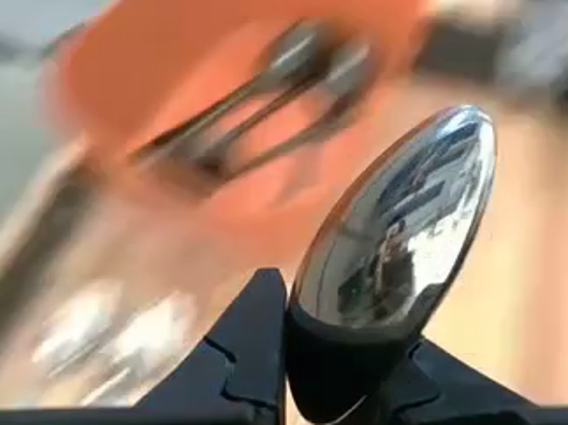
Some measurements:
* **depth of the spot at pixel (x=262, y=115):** 48.3 cm.
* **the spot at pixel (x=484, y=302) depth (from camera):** 41.1 cm.
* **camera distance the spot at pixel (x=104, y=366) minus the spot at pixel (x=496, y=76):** -16.3 cm.
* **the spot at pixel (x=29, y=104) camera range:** 151.0 cm.
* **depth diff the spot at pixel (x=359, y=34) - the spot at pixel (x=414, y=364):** 43.3 cm.
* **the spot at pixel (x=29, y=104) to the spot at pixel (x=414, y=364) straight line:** 163.9 cm.
